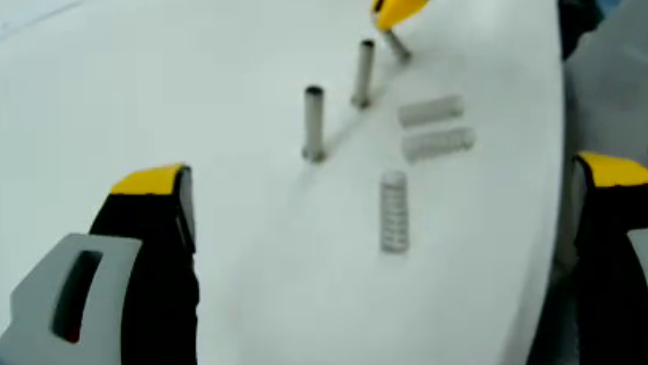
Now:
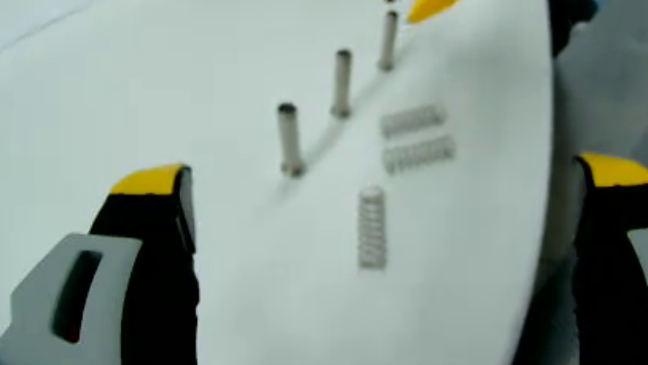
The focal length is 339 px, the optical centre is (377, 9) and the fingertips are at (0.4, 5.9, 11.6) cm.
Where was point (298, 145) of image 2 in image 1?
[322, 130]
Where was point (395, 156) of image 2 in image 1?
[415, 146]
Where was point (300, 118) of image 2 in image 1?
[326, 102]
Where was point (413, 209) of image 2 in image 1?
[434, 197]
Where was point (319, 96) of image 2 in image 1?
[339, 87]
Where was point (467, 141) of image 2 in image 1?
[485, 133]
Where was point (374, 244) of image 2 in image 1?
[396, 230]
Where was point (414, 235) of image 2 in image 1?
[435, 221]
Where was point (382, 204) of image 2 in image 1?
[404, 191]
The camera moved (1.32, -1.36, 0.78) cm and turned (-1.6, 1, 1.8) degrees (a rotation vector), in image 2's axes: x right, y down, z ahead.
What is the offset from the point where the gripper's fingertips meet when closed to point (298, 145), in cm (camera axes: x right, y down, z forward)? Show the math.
In image 1: (322, 130)
Lens distortion: too large to triangulate
Estimated depth ≈ 19.4 cm
Right of the camera ≈ -4.9 cm
Down from the camera ≈ 8.5 cm
From the fingertips = (right, down, depth) − fingertips = (-4.9, 8.5, 19.4) − (0.4, 5.9, 11.6) = (-5.3, 2.6, 7.8) cm
Between the fingers? no
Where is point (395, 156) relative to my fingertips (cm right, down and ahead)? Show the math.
In image 1: (415, 146)
Lens distortion: too large to triangulate
Estimated depth ≈ 22.5 cm
Right of the camera ≈ 1.3 cm
Down from the camera ≈ 10.5 cm
From the fingertips = (right, down, depth) − fingertips = (1.3, 10.5, 22.5) − (0.4, 5.9, 11.6) = (0.9, 4.6, 10.9) cm
Between the fingers? no
